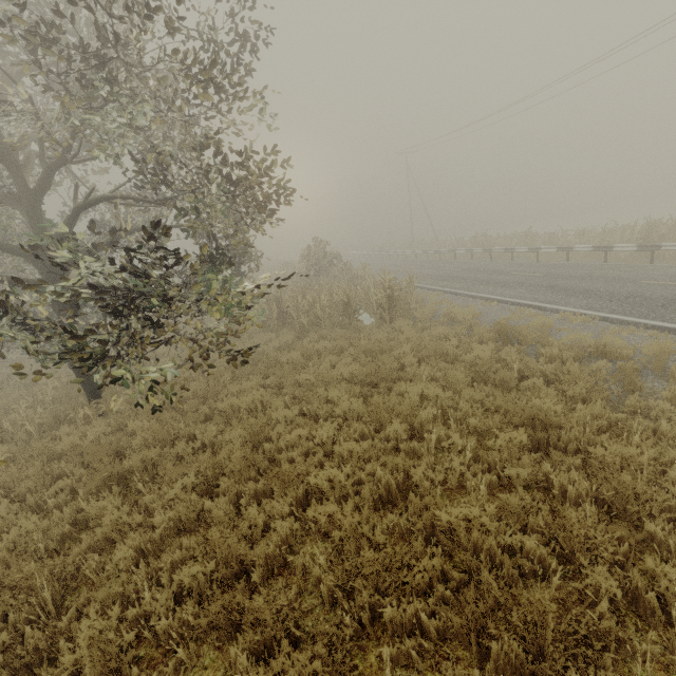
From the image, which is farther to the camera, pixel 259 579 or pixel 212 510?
pixel 212 510

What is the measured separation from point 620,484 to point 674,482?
30.7 inches

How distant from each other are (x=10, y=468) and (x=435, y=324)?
37.9 feet

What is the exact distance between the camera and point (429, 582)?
135 inches

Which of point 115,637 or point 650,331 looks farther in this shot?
point 650,331

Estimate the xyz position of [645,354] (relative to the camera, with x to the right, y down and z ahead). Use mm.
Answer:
(6266, 333, 6879)

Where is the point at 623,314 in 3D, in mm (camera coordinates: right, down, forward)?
(8004, -666, 9469)

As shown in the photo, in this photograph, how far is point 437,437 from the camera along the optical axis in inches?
234

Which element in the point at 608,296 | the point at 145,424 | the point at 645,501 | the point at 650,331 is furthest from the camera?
the point at 608,296

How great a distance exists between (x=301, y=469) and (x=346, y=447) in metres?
0.80

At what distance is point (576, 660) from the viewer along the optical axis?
279cm

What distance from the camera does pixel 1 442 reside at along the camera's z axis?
8.18 m

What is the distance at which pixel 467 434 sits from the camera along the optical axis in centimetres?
601

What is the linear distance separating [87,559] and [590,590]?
242 inches

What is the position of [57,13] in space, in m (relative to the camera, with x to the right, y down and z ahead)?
(-3.93, -4.55, 4.73)

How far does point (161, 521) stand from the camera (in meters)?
4.98

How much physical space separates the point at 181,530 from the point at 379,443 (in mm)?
3341

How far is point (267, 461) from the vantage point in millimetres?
6359

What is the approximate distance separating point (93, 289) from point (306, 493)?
4896 mm

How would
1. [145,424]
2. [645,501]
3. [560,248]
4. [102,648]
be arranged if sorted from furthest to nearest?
[560,248] > [145,424] > [645,501] > [102,648]

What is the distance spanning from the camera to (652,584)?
3352 millimetres

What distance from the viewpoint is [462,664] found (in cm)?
293

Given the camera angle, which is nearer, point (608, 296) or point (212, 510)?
point (212, 510)
